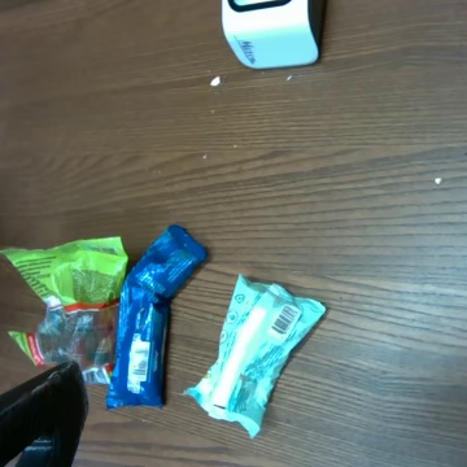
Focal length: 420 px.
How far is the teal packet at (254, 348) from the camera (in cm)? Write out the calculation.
Actual size ≈ 12.2 cm
Opposite edges: (219, 419), (284, 289)
Size in pixels = √((284 - 219)² + (419 - 289)²) = 145 px
Depth = focal length · actual size / size in pixels = 420 · 12.2 / 145 = 35.3 cm
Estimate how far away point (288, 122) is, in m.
0.427
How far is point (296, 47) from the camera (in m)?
0.409
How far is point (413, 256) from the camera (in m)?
0.353
